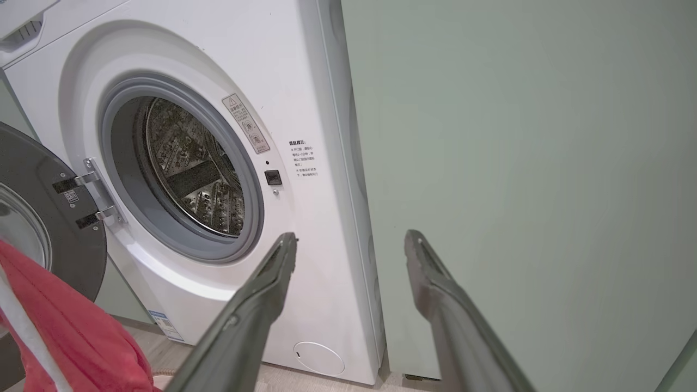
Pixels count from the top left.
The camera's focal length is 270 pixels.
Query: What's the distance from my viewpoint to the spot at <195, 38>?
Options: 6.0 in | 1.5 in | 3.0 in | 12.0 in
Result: 12.0 in
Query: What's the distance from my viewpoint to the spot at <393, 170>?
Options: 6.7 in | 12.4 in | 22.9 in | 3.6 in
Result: 12.4 in
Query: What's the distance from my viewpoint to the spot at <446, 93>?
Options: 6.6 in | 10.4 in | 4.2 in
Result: 10.4 in
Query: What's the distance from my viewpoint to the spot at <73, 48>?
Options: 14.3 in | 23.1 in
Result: 14.3 in
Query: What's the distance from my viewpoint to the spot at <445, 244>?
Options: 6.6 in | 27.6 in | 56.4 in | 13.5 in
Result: 13.5 in
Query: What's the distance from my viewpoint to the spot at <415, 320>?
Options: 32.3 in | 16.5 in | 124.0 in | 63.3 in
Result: 16.5 in
